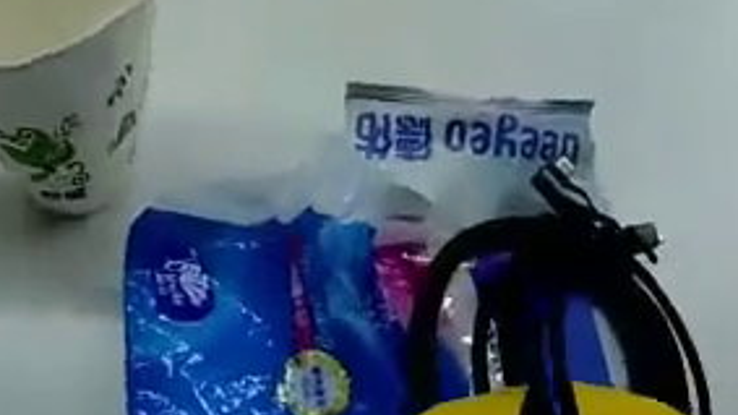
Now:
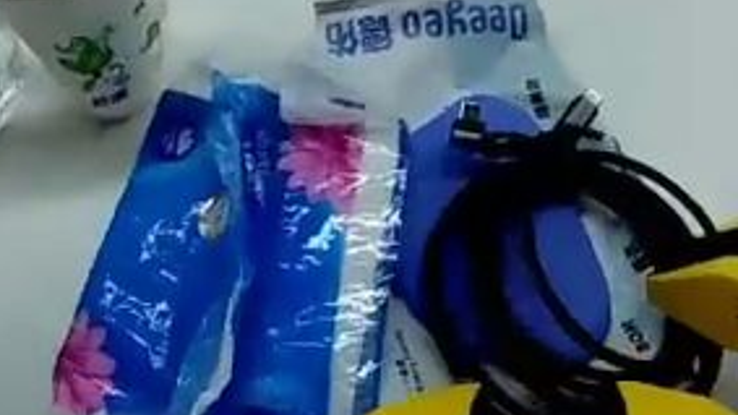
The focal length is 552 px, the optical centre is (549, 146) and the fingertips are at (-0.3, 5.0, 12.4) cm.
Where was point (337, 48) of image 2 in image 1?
[367, 145]
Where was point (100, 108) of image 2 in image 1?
[50, 200]
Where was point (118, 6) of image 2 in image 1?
[87, 94]
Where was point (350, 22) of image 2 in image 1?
[387, 117]
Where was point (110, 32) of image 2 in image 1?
[73, 126]
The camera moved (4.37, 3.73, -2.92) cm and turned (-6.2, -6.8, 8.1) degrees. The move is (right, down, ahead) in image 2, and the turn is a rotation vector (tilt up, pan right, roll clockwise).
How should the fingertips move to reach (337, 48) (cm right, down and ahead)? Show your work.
In image 1: (367, 145)
Lens distortion: significant, but it mostly cancels in the depth
Corrected for the turn = (367, 145) rotated by (6.2, 6.8, -8.1) degrees = (434, 107)
Shift in x = 434 − 337 = 97 px
Pixels from centre = 434 − 549 = -115 px
Depth = (focal length × move right − pixels from centre × move ahead) ÷ shift = (552 × 4.37 − (-115) × (-2.92)) ÷ 97 = (2412.24 − 335.8) ÷ 97 = 2076.44 ÷ 97 = 21.4 cm
Right of the camera ≈ -8.7 cm
Down from the camera ≈ -4.0 cm
Offset = (right, down, depth) − fingertips = (-8.7, -4.0, 21.4) − (-0.3, 5.0, 12.4) = (-8.4, -9.0, 9.0) cm
If I closed now, would that point be between the fingertips? no
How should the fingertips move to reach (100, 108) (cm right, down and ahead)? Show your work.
In image 1: (50, 200)
Lens distortion: too large to triangulate
Depth ≈ 16.1 cm
Right of the camera ≈ -17.4 cm
Down from the camera ≈ -1.5 cm
Offset = (right, down, depth) − fingertips = (-17.4, -1.5, 16.1) − (-0.3, 5.0, 12.4) = (-17.1, -6.5, 3.7) cm
If I closed now, would that point be between the fingertips? no
